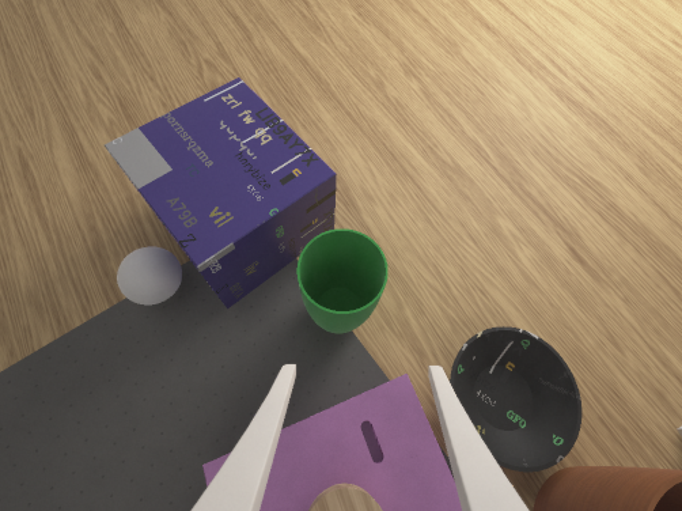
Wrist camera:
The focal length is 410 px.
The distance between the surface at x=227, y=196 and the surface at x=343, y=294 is 4.8 inches.
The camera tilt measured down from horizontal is 66 degrees.
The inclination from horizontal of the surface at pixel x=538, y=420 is 42 degrees.
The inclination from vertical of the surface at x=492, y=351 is 46 degrees.
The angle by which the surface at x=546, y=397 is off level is 43 degrees.
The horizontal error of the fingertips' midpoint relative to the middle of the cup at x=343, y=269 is 2.9 inches.
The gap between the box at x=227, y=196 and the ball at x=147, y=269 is 0.3 inches.
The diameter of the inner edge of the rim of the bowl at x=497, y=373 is 3.4 inches.
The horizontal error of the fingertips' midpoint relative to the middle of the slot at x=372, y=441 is 1.0 inches.
